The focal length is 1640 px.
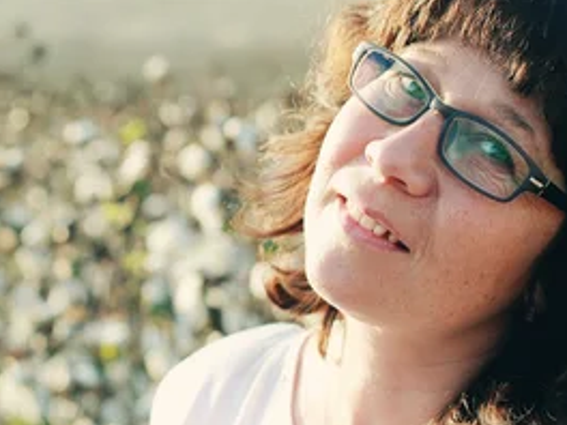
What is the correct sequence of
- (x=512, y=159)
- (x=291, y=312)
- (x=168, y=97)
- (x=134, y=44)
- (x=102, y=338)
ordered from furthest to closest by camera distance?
(x=134, y=44) → (x=168, y=97) → (x=102, y=338) → (x=291, y=312) → (x=512, y=159)

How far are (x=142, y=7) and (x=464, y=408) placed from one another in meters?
16.3

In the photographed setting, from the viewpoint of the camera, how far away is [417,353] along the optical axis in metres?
1.56

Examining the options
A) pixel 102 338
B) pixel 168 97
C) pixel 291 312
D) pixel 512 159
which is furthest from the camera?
pixel 168 97

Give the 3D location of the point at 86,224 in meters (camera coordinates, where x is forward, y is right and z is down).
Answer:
(3.91, -0.47, 0.03)

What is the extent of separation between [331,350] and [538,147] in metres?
0.36

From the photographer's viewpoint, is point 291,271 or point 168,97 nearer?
point 291,271

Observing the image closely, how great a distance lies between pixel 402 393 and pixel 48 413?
5.98 feet

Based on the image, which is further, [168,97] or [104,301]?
[168,97]

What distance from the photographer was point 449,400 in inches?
61.1

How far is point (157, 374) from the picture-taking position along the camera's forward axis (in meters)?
3.45

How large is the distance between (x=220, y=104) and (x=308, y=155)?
11.0ft

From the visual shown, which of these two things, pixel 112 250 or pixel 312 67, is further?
pixel 112 250

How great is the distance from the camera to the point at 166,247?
354 centimetres

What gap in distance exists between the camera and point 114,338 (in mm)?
3386

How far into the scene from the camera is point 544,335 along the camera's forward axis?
5.13 ft

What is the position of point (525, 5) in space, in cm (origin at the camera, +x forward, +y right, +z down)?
(150, 22, -19)

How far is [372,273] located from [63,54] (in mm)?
13057

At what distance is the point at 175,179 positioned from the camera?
422 centimetres

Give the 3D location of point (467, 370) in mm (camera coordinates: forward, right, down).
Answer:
(1570, 174, 150)

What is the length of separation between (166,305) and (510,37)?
2.09m

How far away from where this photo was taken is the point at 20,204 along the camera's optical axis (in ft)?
13.7

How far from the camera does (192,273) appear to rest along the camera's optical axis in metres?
3.35
